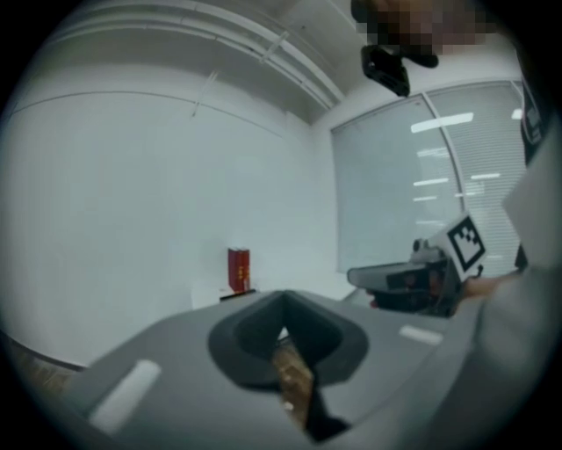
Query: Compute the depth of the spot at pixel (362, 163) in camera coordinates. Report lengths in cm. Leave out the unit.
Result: 107.0
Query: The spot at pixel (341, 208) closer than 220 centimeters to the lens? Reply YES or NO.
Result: YES.
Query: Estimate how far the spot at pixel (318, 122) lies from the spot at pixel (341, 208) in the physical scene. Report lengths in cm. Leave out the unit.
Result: 122.3
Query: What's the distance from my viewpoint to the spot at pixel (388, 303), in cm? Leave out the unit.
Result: 13.1
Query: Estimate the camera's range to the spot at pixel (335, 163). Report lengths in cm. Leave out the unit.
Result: 129.4
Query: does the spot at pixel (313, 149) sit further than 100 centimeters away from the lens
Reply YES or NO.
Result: YES.
